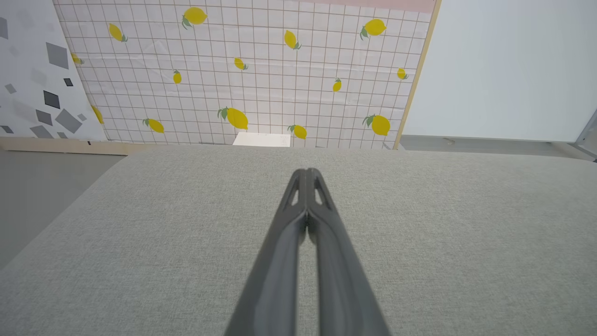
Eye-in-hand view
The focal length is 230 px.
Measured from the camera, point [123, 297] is 20 centimeters away.
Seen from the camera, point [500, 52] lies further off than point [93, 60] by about 16 centimeters.
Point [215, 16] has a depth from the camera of 73 centimeters.
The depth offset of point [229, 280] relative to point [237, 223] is -6 centimeters.
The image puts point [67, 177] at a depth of 90 centimeters.
